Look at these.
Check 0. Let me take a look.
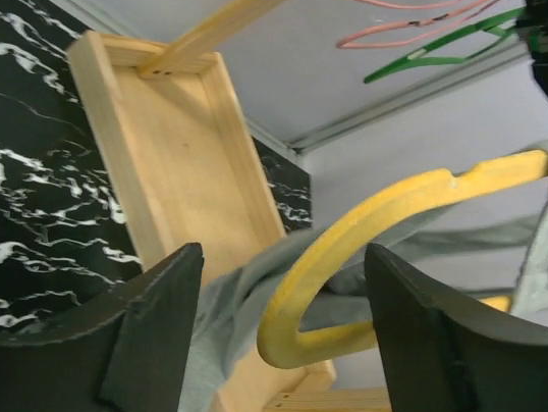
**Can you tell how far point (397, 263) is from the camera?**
approx. 11.8cm

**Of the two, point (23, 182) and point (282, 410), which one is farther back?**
point (282, 410)

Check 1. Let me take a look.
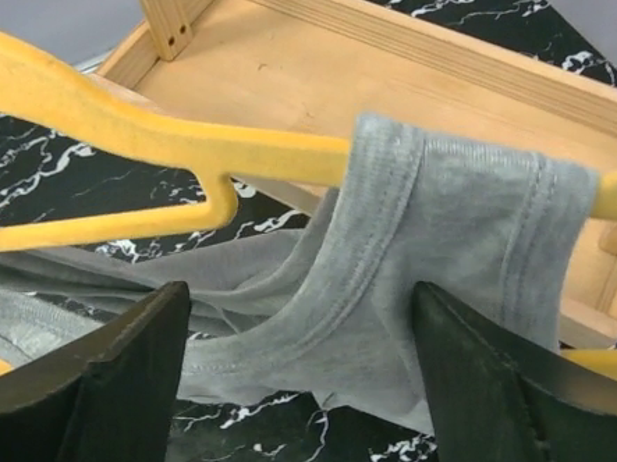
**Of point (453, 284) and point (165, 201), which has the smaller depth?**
point (453, 284)

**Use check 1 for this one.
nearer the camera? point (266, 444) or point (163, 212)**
point (163, 212)

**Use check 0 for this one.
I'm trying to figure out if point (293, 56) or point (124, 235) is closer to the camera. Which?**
point (124, 235)

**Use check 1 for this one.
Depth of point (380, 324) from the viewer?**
approx. 14.6cm

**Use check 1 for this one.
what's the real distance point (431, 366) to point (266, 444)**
approx. 36.5cm

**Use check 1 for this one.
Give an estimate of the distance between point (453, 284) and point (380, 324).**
approx. 2.4cm

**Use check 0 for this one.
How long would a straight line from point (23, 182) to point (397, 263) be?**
approx. 42.0cm

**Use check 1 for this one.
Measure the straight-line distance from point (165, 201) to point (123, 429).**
approx. 49.6cm

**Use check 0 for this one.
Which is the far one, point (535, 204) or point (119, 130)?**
point (535, 204)

